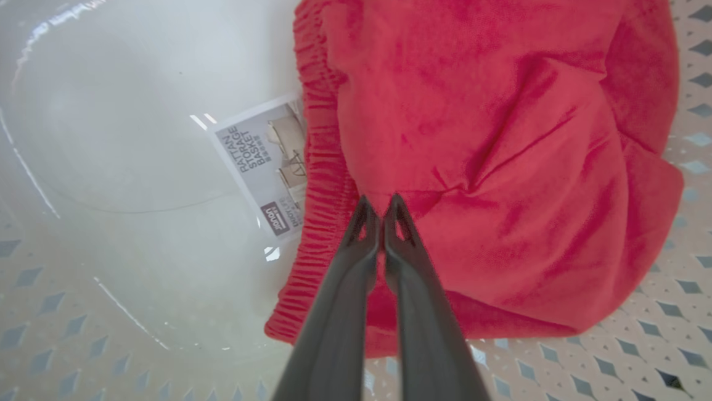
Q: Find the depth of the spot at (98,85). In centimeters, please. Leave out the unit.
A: 10.6
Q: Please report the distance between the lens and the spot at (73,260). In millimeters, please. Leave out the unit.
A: 120
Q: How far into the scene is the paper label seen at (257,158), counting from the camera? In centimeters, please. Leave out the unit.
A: 13.4
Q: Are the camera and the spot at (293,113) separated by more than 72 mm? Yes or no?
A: Yes.
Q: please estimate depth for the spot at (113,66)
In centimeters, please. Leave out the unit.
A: 10.5
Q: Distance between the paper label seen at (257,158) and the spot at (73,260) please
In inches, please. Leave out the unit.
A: 3.2
